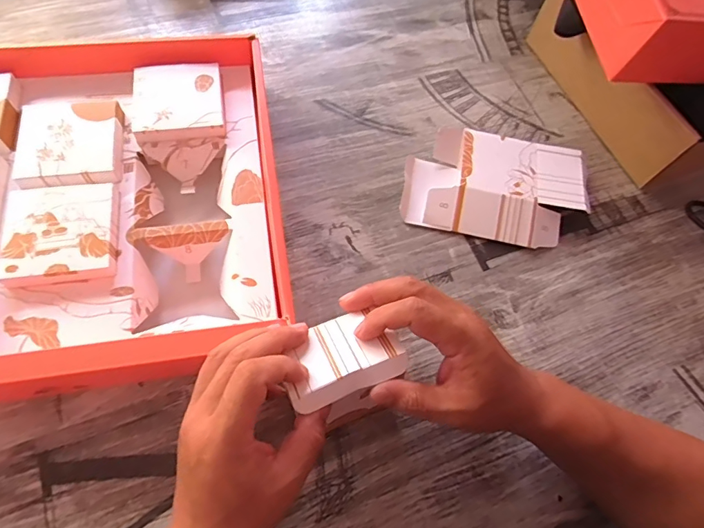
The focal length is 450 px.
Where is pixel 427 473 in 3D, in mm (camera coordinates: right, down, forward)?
(62, 174, 376)

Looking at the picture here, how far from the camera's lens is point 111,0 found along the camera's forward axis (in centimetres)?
57.6

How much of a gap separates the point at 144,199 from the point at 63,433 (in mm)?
212

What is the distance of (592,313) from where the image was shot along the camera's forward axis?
455 mm

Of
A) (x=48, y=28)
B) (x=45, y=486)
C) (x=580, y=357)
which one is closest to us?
(x=45, y=486)

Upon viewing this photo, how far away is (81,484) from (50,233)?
204 mm

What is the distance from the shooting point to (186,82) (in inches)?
17.94

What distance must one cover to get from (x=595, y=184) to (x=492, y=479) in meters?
0.34

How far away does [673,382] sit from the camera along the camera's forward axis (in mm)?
432

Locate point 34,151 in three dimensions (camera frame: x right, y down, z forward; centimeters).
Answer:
(-29.1, -10.3, 40.5)

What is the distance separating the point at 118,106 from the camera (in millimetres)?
439

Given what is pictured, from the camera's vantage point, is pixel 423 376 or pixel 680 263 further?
pixel 680 263

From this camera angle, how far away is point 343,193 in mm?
482

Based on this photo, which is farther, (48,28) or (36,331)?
(48,28)

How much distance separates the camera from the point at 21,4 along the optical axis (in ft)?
1.84

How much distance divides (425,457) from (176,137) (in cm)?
37.5

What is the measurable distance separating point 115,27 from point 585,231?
60.8 centimetres

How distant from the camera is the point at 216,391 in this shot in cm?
27.6

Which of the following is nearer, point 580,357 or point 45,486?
point 45,486

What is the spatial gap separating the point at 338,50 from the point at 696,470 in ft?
1.80

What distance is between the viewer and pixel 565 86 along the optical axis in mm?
570

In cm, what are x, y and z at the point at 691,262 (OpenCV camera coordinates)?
(36.7, -0.2, 49.6)

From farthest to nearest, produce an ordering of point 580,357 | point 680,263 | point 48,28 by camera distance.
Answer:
point 48,28 → point 680,263 → point 580,357
